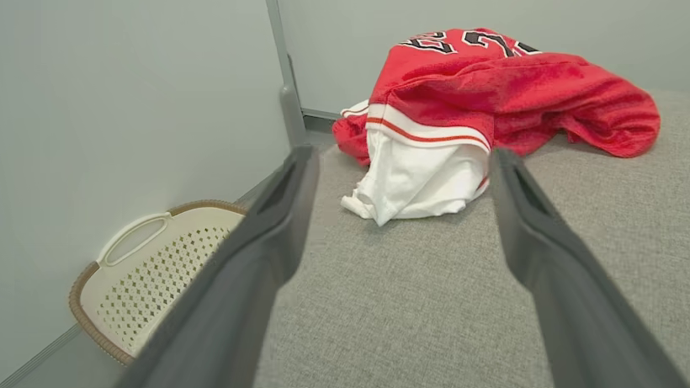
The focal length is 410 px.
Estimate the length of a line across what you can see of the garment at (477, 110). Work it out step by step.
Physical span ~ 25.3 cm
Edges: (344, 152), (606, 70)
Span in the image = sqrt((606 - 344)**2 + (152 - 70)**2) = 275 px
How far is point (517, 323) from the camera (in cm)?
22.8
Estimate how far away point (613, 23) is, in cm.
71.8
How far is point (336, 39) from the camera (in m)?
0.977
